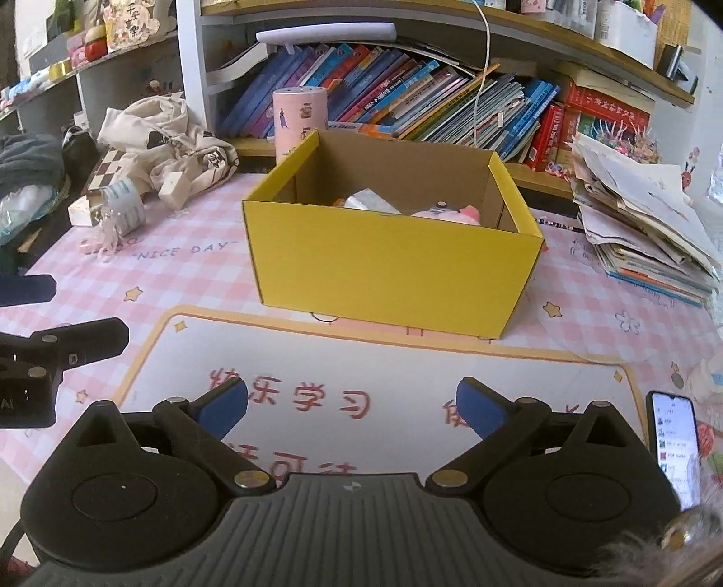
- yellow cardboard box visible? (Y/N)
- Y
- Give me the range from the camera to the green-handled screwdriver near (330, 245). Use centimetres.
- not visible
